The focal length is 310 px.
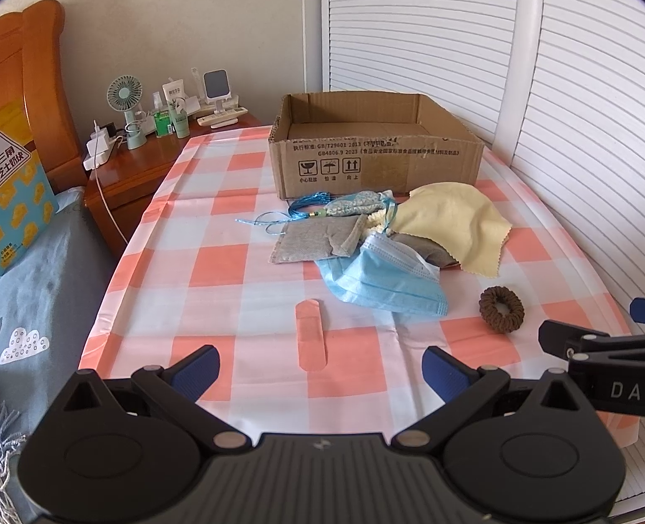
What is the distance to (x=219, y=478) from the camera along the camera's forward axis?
4.5 centimetres

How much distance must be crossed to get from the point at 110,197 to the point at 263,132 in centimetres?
37.2

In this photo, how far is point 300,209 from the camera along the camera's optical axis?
14.06 inches

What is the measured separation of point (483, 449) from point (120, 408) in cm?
8.6

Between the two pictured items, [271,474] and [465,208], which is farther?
[465,208]

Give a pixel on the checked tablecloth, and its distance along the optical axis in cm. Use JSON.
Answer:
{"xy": [225, 270], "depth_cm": 29.1}

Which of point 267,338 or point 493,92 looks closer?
point 267,338

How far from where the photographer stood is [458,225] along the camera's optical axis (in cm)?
28.6

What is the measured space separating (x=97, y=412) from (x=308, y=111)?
21.66 inches

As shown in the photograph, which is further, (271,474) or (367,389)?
(367,389)

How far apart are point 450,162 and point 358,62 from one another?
68.6 centimetres

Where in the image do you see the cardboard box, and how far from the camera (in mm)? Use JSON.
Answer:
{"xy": [375, 161], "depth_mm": 333}

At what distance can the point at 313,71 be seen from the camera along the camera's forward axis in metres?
0.99

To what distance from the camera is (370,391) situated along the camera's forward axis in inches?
7.88

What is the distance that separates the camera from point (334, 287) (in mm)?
244

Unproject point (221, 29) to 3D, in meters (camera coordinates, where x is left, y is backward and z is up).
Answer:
(0.324, -0.761, 0.755)

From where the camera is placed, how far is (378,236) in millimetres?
221

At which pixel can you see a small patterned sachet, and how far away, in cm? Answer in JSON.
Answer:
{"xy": [354, 205], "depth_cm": 30.9}

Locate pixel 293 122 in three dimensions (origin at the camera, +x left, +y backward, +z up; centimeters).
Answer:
(5.3, -52.4, 25.2)

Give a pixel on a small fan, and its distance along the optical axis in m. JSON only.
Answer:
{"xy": [125, 107], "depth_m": 0.631}

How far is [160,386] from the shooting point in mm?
77
